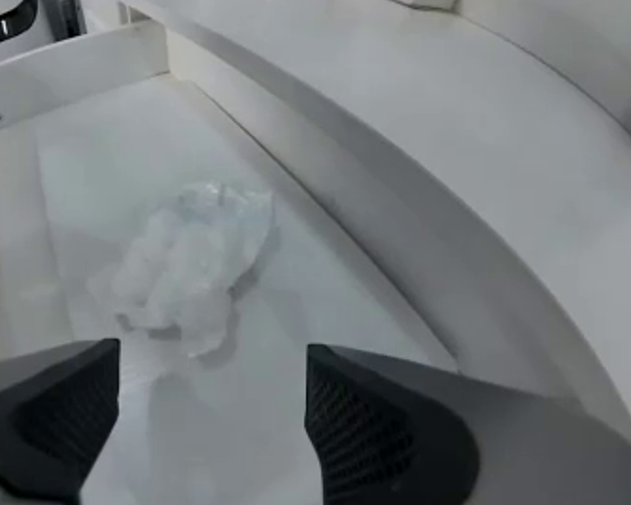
The camera depth at point (133, 205) is 19.3 cm.
The real-world distance between point (416, 106) and point (133, 205) is approximately 20.8 cm.
Point (416, 106) appears at a camera distance of 13.7 cm.
Of the pair point (8, 116) and point (274, 72), the one farther out is point (8, 116).
